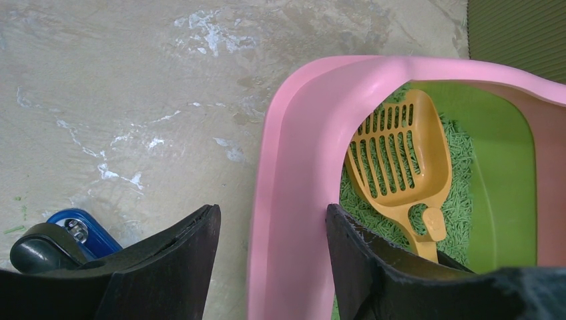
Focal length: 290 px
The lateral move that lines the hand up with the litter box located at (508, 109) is 8.6 inches to the right.
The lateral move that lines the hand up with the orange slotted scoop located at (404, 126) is 4.6 inches to the right.
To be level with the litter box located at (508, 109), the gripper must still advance 5.4 inches.
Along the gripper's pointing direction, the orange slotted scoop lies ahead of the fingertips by 4.9 inches.
